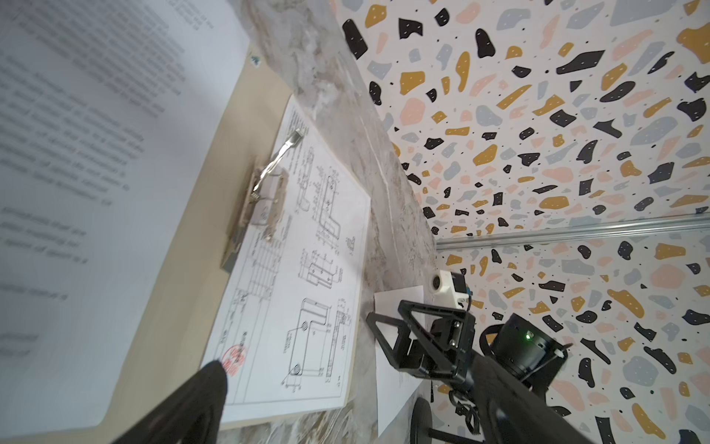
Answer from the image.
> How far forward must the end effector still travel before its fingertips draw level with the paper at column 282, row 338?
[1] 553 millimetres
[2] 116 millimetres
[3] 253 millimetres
2
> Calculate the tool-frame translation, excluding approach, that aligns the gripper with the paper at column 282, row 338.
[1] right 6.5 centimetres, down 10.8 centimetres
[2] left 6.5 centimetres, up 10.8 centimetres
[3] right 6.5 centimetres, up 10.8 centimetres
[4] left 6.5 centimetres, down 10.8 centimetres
4
